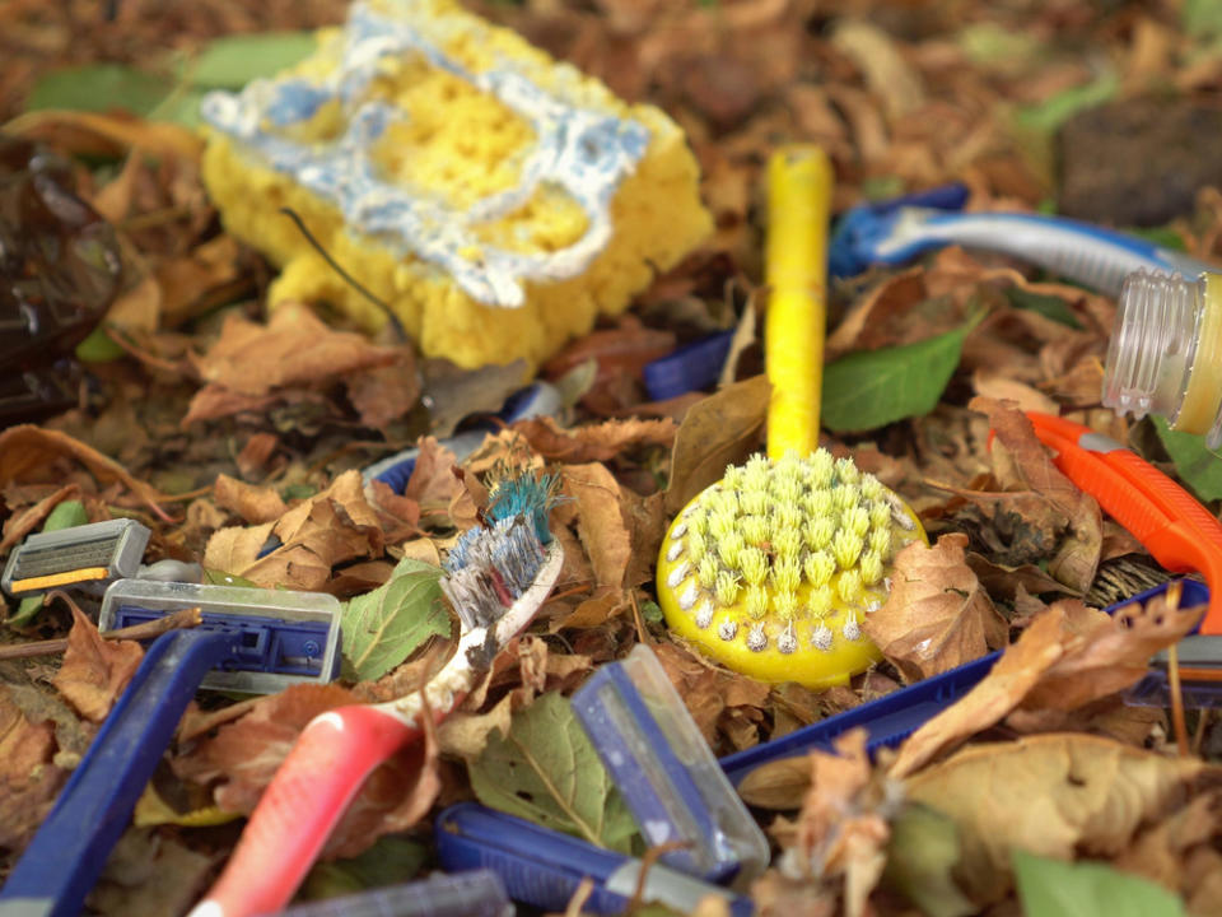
length (the razor blade cartridge located at <670, 771>) ... 0.048 m
length (the dry brown leaf located at <1052, 670>) ... 0.065 m
width (the razor blade cartridge located at <670, 771>) ... 0.018 m
the brush handle located at <797, 296> breadth ... 0.015 m
